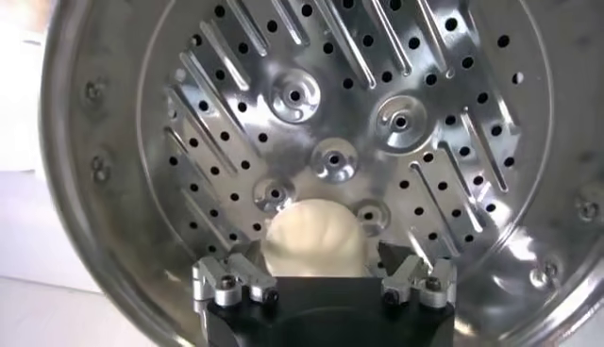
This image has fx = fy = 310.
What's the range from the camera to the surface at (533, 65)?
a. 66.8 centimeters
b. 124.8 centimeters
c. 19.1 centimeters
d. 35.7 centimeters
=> c
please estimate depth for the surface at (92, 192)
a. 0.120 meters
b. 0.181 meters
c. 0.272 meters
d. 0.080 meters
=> b
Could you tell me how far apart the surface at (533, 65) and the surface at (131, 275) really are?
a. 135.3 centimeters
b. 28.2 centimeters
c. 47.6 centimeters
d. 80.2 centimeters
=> b
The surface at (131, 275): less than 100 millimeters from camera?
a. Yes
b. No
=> b
